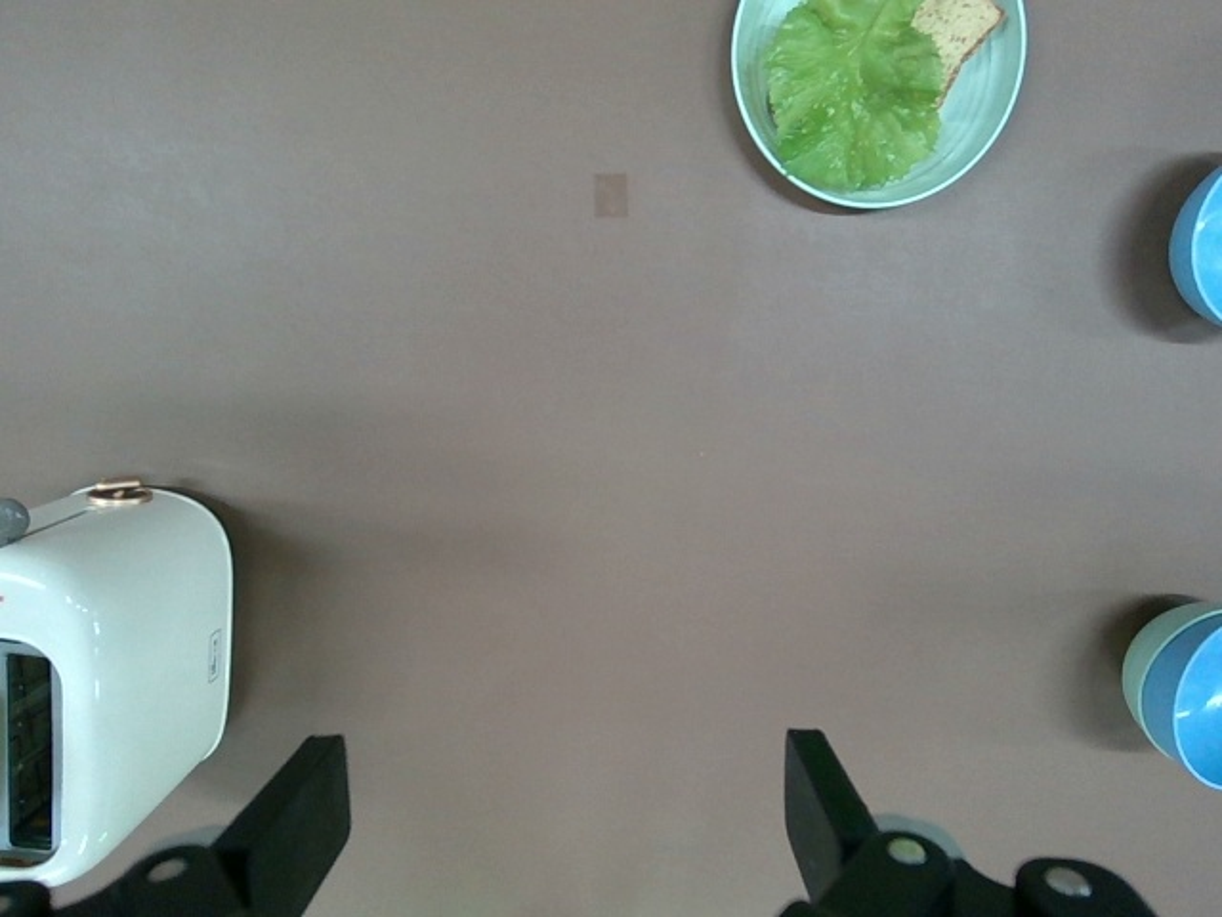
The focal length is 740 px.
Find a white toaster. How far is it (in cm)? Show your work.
Position in the image: (117, 581)
Endpoints: (116, 482), (116, 845)
Size in the image = 845 - 482 = 363 px
Physical size ≈ 24.3 cm
Distance from the camera = focal length * physical size / size in the image = 740 * 24.3 / 363 = 49.5 cm
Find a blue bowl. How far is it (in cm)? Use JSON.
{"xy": [1190, 228], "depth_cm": 49.7}
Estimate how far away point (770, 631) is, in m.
0.596
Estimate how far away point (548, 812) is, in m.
0.628
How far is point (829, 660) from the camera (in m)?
0.602
